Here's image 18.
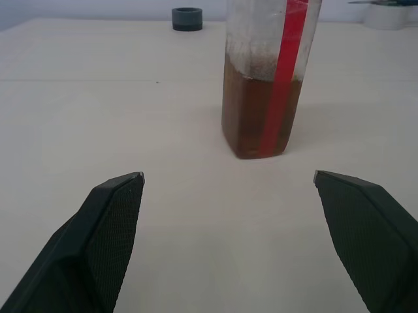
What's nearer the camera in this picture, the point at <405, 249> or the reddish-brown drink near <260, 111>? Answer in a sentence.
In the comparison between the point at <405, 249> and the reddish-brown drink near <260, 111>, the closer to the camera is the point at <405, 249>.
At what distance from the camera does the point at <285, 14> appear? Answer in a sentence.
The distance between the lens and the point at <285, 14> is 14.5 cm.
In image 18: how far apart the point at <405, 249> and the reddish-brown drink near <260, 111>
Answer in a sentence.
As the crow flies, the point at <405, 249> to the reddish-brown drink near <260, 111> is 13.3 cm.
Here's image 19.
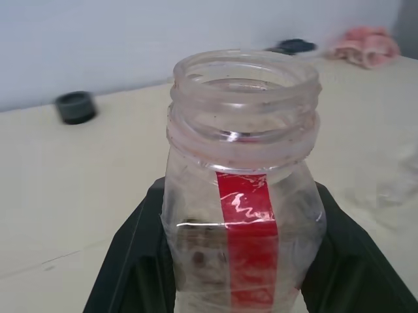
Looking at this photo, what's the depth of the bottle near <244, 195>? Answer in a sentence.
From the lens, the bottle near <244, 195> is about 6.1 cm away.
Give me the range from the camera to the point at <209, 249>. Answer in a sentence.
From the viewpoint of this photo, the point at <209, 249> is 6.0 cm away.
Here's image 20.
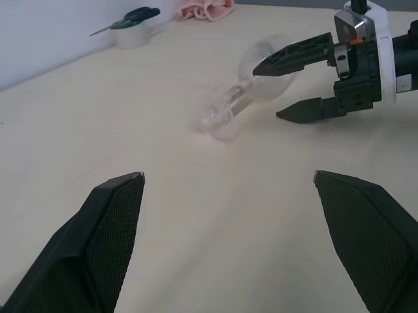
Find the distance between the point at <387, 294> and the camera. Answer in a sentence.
The point at <387, 294> lies at roughly 6.3 cm from the camera.
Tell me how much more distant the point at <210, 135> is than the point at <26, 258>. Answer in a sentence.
Relative to the point at <26, 258>, the point at <210, 135> is further back by 8.8 cm.
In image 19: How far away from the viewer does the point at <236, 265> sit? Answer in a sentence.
The point at <236, 265> sits 6.2 cm from the camera.
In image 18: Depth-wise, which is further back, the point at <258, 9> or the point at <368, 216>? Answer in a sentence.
For the point at <258, 9> versus the point at <368, 216>, the deeper object is the point at <258, 9>.
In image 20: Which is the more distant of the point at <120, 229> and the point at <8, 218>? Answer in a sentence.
Measured from the camera, the farther of the point at <120, 229> and the point at <8, 218> is the point at <8, 218>.
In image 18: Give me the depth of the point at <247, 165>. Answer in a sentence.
The point at <247, 165> sits 20.0 cm from the camera.
